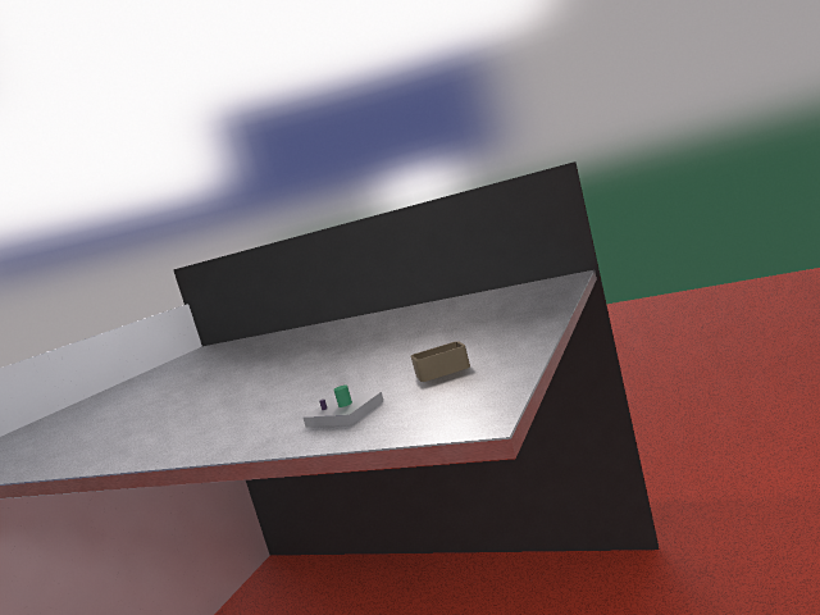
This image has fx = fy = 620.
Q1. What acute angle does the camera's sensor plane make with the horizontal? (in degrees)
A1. 81

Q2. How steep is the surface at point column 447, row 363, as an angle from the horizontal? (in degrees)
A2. 90

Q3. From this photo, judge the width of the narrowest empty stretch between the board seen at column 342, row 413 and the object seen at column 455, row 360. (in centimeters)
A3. 8.9

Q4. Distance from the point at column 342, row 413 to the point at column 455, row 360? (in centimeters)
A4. 23.8

